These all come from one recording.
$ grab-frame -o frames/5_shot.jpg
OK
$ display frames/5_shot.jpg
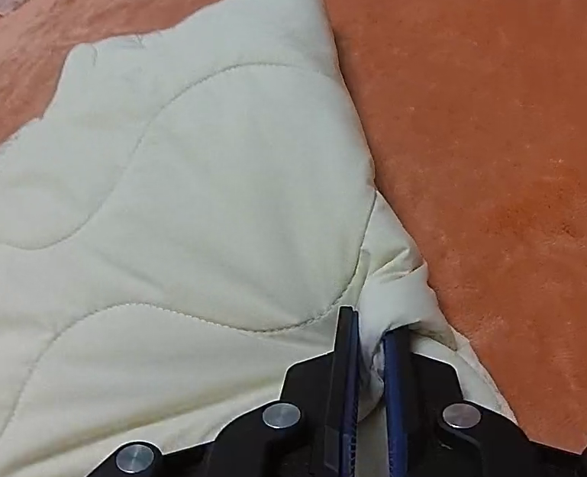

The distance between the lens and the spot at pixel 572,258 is 13 centimeters.
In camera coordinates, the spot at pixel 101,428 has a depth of 12 centimeters.
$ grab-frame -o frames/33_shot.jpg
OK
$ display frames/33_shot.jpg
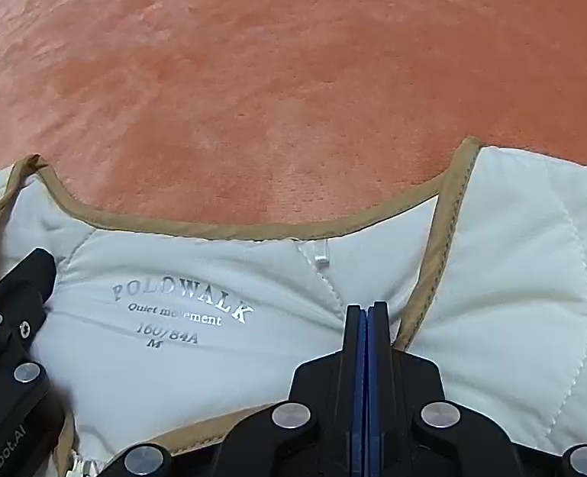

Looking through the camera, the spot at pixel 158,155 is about 15 centimeters away.
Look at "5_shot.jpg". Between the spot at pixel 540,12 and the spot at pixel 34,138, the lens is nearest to the spot at pixel 540,12.
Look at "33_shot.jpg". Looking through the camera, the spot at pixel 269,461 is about 7 centimeters away.
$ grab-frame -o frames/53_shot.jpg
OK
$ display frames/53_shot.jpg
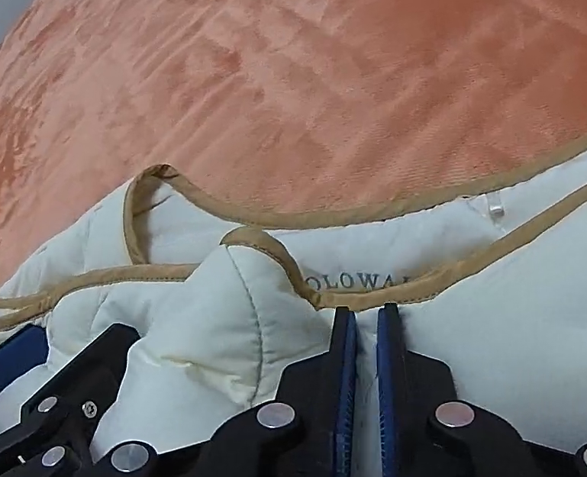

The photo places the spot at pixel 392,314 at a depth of 11 centimeters.
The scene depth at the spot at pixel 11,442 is 9 centimeters.
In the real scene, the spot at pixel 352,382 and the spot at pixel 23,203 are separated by 26 centimeters, point to point.
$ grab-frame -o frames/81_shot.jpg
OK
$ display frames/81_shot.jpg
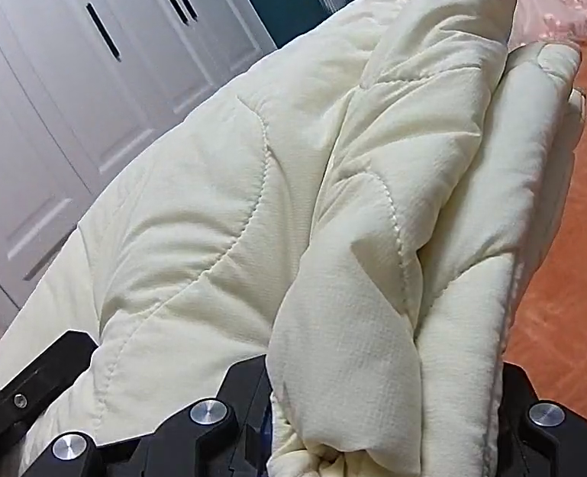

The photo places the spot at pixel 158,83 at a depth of 157 centimeters.
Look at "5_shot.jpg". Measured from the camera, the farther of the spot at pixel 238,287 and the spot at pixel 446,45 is the spot at pixel 446,45.
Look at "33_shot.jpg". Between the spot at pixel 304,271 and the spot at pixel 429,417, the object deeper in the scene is the spot at pixel 304,271.
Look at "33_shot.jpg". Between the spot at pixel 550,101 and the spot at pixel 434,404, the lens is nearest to the spot at pixel 434,404.
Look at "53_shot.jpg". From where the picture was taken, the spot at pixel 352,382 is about 9 centimeters away.
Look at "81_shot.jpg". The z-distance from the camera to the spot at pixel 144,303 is 15 centimeters.
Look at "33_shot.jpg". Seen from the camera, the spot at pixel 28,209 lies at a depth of 15 centimeters.
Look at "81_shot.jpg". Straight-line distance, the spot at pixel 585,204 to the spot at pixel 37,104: 133 centimeters.
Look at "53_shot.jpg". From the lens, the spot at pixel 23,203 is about 27 centimeters away.
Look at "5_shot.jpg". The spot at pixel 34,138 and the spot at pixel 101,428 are 18 centimeters apart.
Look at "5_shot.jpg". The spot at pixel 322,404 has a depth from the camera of 9 centimeters.
